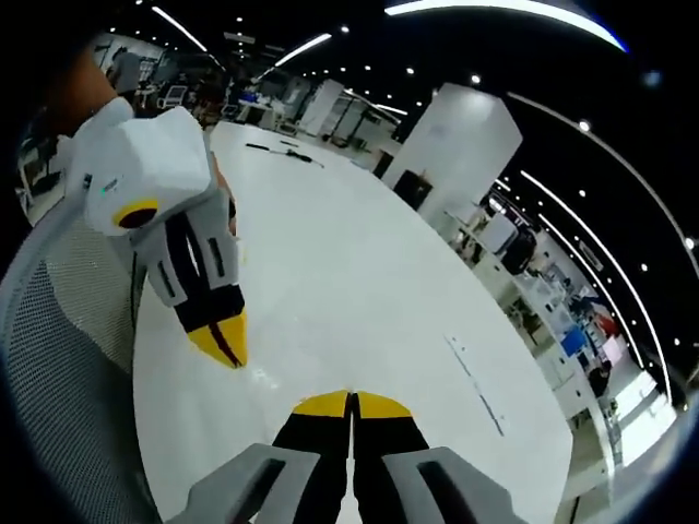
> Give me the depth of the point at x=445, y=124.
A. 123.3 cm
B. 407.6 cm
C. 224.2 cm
C
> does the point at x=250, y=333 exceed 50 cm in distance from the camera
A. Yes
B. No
B
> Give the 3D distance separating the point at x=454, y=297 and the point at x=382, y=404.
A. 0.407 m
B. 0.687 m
B
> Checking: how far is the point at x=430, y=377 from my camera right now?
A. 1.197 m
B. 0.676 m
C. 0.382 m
C
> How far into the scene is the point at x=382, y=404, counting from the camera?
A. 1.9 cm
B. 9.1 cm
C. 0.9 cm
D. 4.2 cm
B
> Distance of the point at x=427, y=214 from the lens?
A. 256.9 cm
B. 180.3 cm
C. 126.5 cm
A
